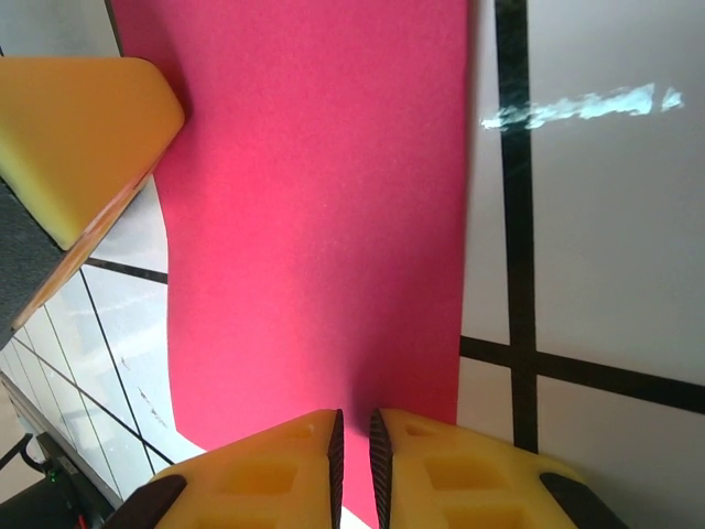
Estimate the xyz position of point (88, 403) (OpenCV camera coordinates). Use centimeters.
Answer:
(-17.5, 8.9, 28.6)

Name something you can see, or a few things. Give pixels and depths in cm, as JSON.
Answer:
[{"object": "paper", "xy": [320, 220], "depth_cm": 8.4}]

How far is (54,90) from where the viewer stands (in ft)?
0.252

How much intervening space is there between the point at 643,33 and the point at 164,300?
0.465ft

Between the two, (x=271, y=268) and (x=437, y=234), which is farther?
(x=271, y=268)

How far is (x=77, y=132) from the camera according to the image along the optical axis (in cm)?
7.9

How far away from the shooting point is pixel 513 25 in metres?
0.051

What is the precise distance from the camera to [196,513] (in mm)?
57

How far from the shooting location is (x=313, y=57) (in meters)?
0.072

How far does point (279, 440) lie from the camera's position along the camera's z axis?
75 millimetres

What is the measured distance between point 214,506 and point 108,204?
5.9 cm

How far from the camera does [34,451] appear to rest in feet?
1.584

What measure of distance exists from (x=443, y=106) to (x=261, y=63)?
0.039 metres

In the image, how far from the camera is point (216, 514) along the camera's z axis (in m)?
0.057

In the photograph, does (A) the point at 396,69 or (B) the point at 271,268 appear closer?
(A) the point at 396,69

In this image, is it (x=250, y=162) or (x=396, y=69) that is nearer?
(x=396, y=69)

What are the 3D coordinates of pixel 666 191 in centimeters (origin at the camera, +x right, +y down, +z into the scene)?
(3.4, -0.9, 4.7)

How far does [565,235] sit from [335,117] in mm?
41
